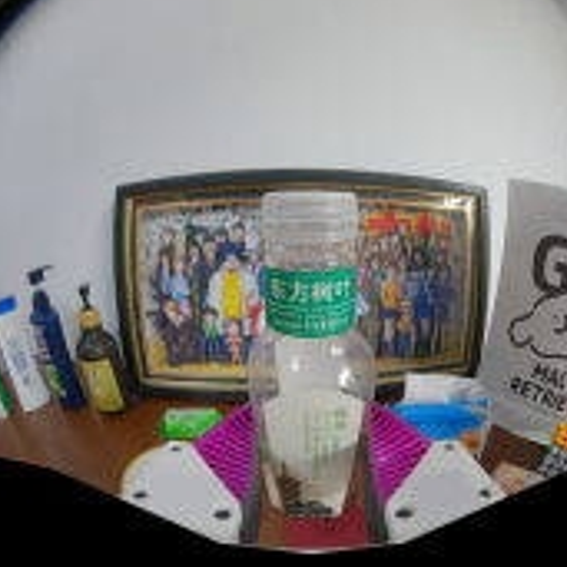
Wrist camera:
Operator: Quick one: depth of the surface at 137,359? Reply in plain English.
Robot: The range from the camera to the surface at 137,359 is 16.3 inches.
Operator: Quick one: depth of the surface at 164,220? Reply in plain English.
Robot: The range from the camera to the surface at 164,220 is 16.2 inches.
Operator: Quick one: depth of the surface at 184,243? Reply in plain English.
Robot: The range from the camera to the surface at 184,243 is 16.2 inches.
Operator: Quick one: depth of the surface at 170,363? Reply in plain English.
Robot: The range from the camera to the surface at 170,363 is 16.7 inches.
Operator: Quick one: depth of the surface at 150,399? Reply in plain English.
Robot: The range from the camera to the surface at 150,399 is 16.5 inches.
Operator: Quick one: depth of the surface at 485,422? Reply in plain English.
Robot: The range from the camera to the surface at 485,422 is 9.4 inches.
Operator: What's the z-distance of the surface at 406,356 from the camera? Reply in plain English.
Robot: Along the camera's viewing axis, the surface at 406,356 is 16.6 inches out.
